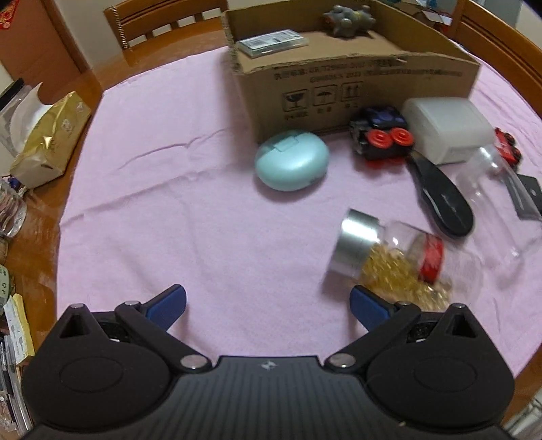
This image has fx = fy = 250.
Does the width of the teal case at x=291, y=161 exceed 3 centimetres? Yes
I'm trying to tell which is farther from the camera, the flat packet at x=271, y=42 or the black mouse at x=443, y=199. The flat packet
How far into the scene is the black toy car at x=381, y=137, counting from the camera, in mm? 172 millimetres
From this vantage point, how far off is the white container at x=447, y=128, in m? 0.158 metres
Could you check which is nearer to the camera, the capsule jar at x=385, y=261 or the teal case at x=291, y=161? The capsule jar
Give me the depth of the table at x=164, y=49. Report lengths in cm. 37.8 centimetres
